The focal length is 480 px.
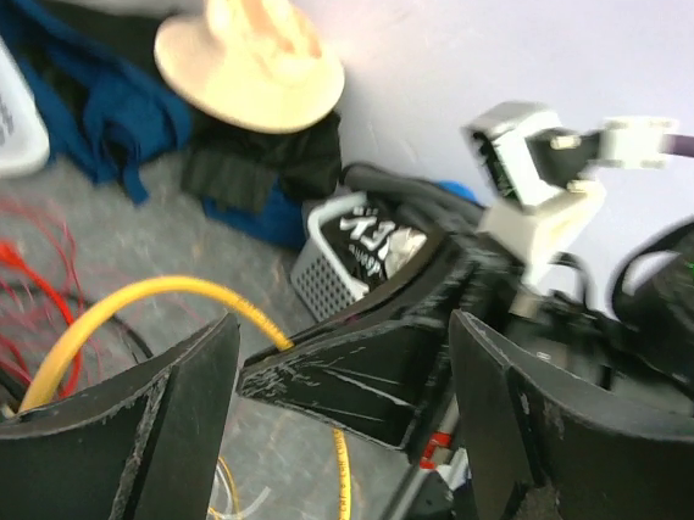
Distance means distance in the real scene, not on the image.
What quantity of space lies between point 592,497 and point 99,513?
68mm

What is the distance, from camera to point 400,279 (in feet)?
0.73

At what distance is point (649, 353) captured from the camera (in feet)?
0.66

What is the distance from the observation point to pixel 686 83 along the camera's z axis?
55.0 cm

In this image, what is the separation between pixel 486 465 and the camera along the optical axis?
0.360 feet

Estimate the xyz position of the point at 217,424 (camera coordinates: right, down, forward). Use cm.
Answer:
(-3.4, 4.3, 12.4)

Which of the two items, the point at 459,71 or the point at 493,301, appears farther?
the point at 459,71

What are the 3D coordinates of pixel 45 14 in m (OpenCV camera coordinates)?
(-0.317, -0.259, 0.502)

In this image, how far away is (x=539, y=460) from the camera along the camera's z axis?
0.08m

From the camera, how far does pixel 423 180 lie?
646 mm

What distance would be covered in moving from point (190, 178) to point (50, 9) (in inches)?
9.16

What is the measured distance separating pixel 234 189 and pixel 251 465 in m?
0.32

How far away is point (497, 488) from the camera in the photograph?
102 millimetres

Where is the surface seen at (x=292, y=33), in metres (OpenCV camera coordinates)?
(-0.074, -0.306, 0.645)

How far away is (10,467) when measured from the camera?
0.05 m

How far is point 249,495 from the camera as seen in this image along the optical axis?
436 millimetres

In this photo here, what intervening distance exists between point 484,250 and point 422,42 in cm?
57.3

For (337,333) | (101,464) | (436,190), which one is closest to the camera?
(101,464)

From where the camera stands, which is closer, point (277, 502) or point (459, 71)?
point (277, 502)

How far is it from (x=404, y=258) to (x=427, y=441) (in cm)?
40.2

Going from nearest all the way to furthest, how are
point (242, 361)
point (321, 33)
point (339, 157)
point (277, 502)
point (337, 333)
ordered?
point (337, 333) → point (277, 502) → point (242, 361) → point (339, 157) → point (321, 33)

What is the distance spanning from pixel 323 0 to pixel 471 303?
2.251 ft
